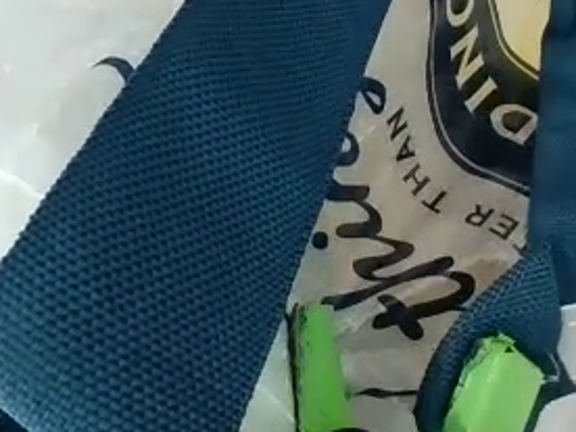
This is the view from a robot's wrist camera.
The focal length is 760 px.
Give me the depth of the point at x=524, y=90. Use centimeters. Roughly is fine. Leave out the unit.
23
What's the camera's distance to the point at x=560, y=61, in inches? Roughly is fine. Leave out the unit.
9
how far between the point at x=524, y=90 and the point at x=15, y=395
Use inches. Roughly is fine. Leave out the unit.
7
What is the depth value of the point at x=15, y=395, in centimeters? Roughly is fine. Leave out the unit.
9
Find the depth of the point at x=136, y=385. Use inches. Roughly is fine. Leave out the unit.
4
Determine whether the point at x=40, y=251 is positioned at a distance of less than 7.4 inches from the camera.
yes
